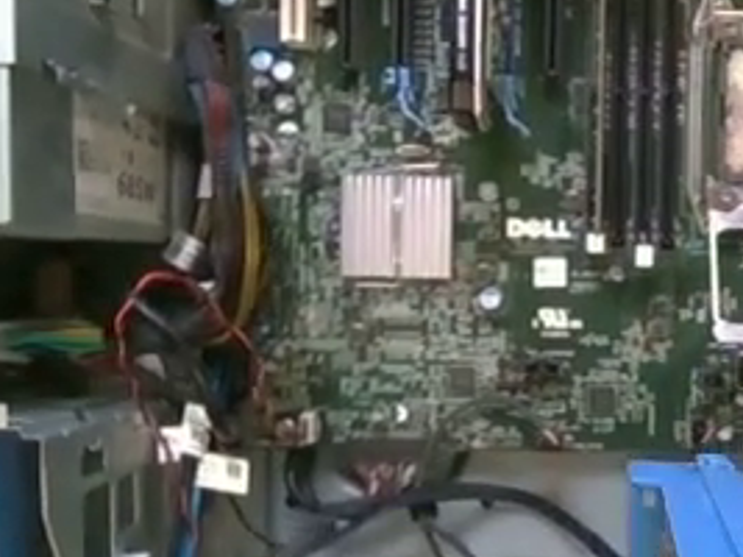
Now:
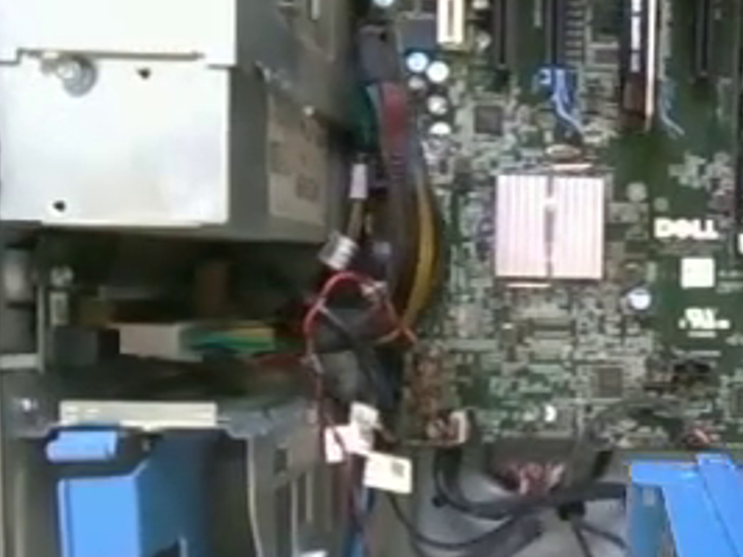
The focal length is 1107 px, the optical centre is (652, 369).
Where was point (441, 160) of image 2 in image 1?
[289, 158]
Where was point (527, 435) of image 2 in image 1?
[378, 436]
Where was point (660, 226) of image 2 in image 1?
[512, 226]
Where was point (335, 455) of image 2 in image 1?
[163, 456]
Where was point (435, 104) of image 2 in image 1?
[282, 102]
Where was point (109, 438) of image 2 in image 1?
out of view
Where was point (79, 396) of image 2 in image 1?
out of view
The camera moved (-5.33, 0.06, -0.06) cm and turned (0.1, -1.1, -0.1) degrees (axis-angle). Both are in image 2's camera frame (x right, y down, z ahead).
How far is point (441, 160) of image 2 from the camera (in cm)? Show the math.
In image 1: (289, 158)
Lens distortion: small
With the camera's turn undone = (289, 158) rotated by (-0.1, 1.1, 0.1) degrees = (313, 161)
Disparity in x = 313 - 441 = -128 px
Pixels from centre = 313 - 652 = -339 px
Depth = (focal length * move right - pixels from centre * move ahead) / disparity = (1107 * (-5.33) - (-339) * (-0.06)) / (-128) = (-5900.31 - 20.34) / (-128) = -5920.65 / (-128) = 46.3 cm
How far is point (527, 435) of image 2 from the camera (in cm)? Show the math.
In image 1: (378, 436)
Lens distortion: small
With the camera's turn undone = (378, 436) rotated by (-0.1, 1.1, 0.1) degrees = (400, 437)
Disparity in x = 400 - 527 = -127 px
Pixels from centre = 400 - 652 = -252 px
Depth = (focal length * move right - pixels from centre * move ahead) / disparity = (1107 * (-5.33) - (-252) * (-0.06)) / (-127) = (-5900.31 - 15.12) / (-127) = -5915.43 / (-127) = 46.6 cm
